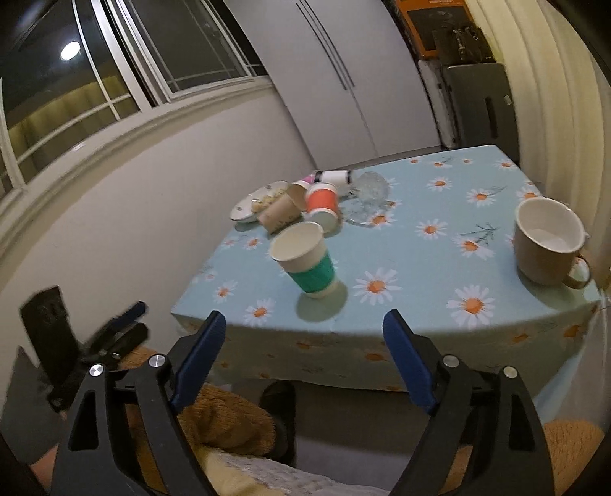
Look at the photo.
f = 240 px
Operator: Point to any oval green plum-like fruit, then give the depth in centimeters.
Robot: I can't spot any oval green plum-like fruit.
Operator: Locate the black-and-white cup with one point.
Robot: (x=334, y=177)
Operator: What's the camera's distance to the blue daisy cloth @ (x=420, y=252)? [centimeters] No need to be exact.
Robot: Somewhere near 31 centimetres.
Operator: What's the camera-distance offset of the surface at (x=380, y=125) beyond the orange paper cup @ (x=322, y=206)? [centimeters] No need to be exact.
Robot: Something like 100 centimetres.
